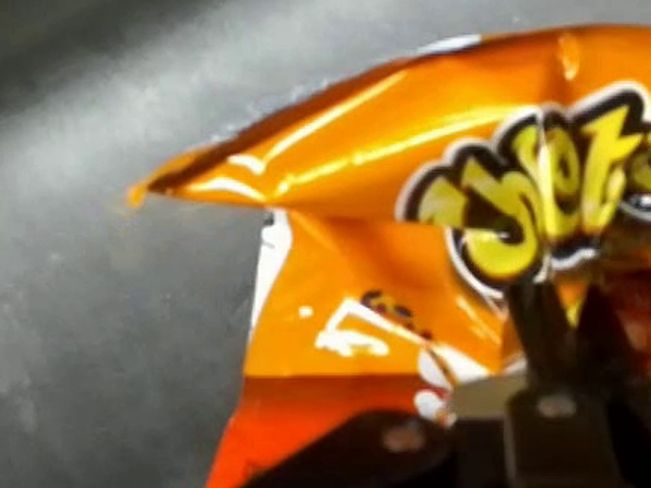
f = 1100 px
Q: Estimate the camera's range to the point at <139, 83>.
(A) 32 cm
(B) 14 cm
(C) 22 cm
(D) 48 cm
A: (A)
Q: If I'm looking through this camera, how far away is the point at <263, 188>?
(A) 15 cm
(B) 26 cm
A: (A)
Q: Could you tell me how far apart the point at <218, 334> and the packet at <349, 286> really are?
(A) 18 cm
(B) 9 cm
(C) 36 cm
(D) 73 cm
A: (A)
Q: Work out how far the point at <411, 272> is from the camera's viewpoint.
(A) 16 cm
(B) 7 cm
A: (A)
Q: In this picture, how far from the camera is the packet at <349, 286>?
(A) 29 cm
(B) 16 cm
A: (B)
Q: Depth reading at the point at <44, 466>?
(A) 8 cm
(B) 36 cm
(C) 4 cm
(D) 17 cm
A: (B)
